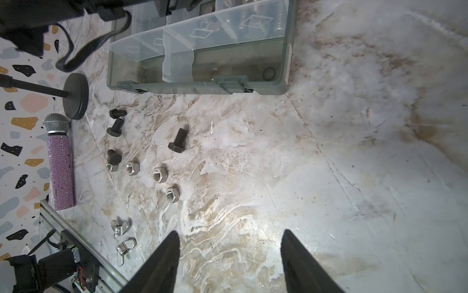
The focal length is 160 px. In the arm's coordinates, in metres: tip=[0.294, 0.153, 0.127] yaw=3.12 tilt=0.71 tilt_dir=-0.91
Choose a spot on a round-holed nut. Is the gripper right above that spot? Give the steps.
Round-holed nut: pixel (160, 172)
Spot straight below the gripper: (277, 197)
Offset right in the image ≈ -0.184 m
Offset up in the image ≈ 0.020 m
Image right, in the arm's axes = (cos(yaw), sin(yaw)) = (cos(3.12), sin(3.12)) = (-1.000, 0.022)
Image up, in the arm's axes = (-sin(yaw), cos(yaw)) = (-0.022, -1.000)
Move = offset right * image right + offset up * image up = -0.184 * (-1.000, 0.022) + 0.020 * (-0.022, -1.000) = (0.184, -0.024) m
New position = tip + move = (0.294, 0.153) + (0.184, -0.024) = (0.478, 0.129) m
Length of the move = sqrt(0.184^2 + (-0.024)^2) = 0.186 m
Lined up (within 0.02 m)? 0.186 >= 0.02, so no
